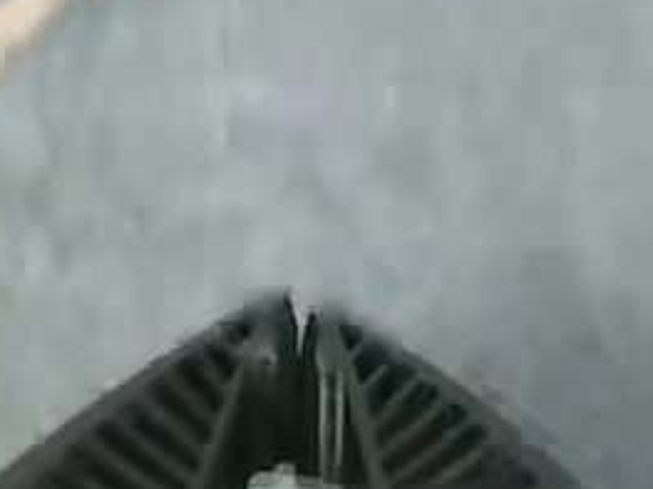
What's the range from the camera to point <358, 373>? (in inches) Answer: About 4.8 in from the camera.
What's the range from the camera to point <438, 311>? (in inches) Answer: About 9.6 in from the camera.
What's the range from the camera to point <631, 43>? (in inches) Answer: About 10.9 in from the camera.
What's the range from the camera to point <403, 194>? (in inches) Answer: About 10.1 in from the camera.
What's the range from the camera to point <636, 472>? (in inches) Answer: About 9.0 in from the camera.
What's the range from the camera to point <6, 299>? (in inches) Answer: About 9.7 in from the camera.
